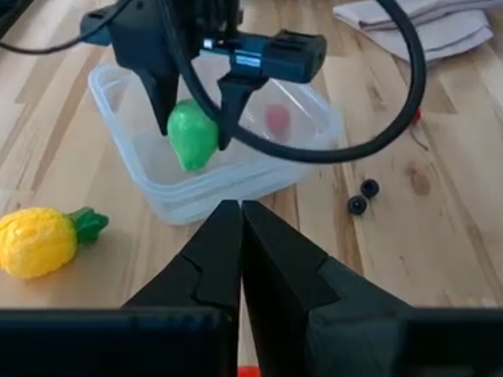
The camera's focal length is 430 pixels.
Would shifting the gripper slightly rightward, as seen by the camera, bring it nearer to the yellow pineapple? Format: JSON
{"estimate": "no"}
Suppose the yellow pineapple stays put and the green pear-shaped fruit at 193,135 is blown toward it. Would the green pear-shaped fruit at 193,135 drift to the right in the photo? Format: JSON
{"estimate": "no"}
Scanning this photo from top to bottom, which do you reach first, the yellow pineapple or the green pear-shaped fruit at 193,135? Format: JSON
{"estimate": "the green pear-shaped fruit"}
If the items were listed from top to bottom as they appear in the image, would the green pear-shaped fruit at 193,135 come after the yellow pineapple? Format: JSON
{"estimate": "no"}
